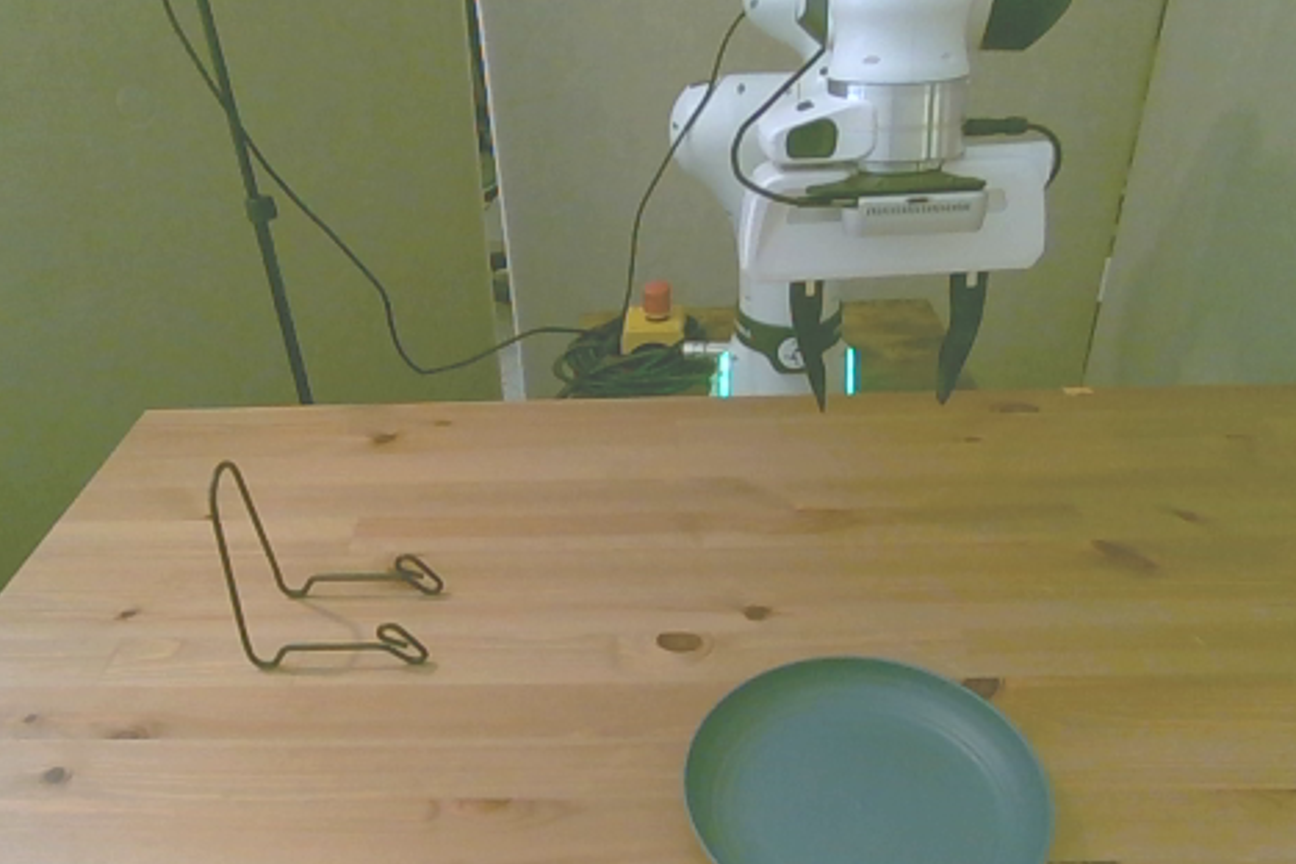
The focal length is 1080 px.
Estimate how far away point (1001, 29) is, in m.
0.705
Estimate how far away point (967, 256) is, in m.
0.705
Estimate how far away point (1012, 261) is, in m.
0.707
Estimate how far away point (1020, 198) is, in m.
0.688
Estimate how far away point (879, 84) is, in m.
0.637
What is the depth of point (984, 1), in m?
0.689
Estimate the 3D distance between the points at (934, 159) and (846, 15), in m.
0.099
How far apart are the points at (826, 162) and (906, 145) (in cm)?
4.8
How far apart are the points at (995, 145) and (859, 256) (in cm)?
10.7
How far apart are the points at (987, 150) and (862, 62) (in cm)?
10.8
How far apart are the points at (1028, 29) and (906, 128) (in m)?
0.140
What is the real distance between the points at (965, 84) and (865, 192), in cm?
8.4
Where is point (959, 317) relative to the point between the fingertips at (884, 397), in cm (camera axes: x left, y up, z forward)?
-4.1, 5.1, -3.9
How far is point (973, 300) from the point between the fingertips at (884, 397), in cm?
9.0
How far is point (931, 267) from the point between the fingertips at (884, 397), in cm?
10.3
